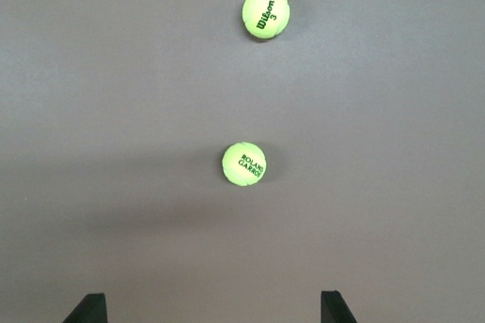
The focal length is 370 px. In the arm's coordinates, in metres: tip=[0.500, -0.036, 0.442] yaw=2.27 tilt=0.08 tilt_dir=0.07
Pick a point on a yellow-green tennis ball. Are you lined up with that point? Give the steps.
Yellow-green tennis ball: at (242, 161)
Where the gripper would land: (241, 157)
Offset right in the picture ≈ 0.003 m
Offset up in the picture ≈ -0.006 m
Picture right, in the arm's axes = (cos(yaw), sin(yaw)) = (cos(2.27), sin(2.27)) = (-0.644, 0.765)
Picture up, in the arm's axes = (-sin(yaw), cos(yaw)) = (-0.765, -0.644)
Move = offset right · picture right + offset up · picture up = 0.003 · (-0.644, 0.765) + (-0.006) · (-0.765, -0.644) = (0.003, 0.006) m
Target = tip + move = (0.500, -0.036) + (0.003, 0.006) = (0.503, -0.030) m
Distance to move = √(0.003² + 0.006²) = 0.007 m
Lined up (within 0.02 m)? 0.007 < 0.02, so yes
